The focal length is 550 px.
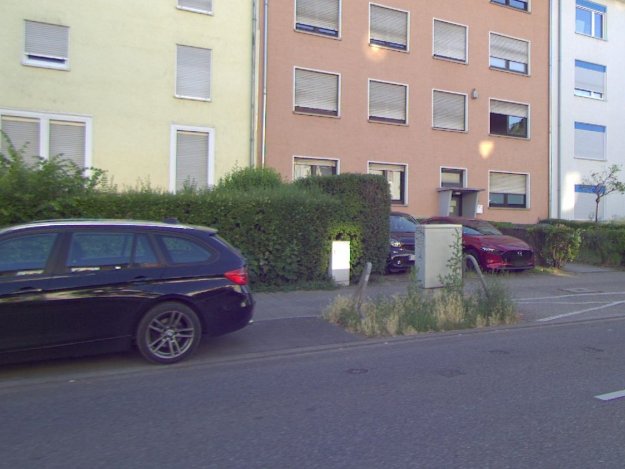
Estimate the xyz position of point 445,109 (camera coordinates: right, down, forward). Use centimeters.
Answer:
(541, -489, 2165)

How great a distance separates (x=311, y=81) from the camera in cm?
1938

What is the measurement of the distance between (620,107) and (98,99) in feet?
76.9

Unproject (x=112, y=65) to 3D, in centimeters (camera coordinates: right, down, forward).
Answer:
(-580, -479, 1691)

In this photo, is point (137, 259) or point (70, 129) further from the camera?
point (70, 129)

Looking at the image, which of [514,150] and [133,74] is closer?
[133,74]

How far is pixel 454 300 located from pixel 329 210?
3924 mm

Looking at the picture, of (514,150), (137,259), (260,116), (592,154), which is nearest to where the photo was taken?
(137,259)

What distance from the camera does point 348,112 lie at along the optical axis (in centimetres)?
1984

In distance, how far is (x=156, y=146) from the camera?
57.4 feet

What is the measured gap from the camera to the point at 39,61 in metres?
16.2

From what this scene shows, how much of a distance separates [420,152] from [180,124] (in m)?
8.88

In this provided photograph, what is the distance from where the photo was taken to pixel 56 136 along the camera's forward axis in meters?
16.7

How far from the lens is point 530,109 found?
23172 mm

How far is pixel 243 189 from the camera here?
1089 centimetres

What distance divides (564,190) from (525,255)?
40.6 ft

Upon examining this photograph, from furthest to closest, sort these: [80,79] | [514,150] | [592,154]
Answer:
1. [592,154]
2. [514,150]
3. [80,79]

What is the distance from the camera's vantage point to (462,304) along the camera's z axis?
27.2 ft

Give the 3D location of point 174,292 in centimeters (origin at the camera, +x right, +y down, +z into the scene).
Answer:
(-148, 61, 632)

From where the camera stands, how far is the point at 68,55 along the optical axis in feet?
54.2

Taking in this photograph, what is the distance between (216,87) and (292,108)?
2.62 m

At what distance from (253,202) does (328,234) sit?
2932 mm

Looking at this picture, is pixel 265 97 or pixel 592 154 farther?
pixel 592 154
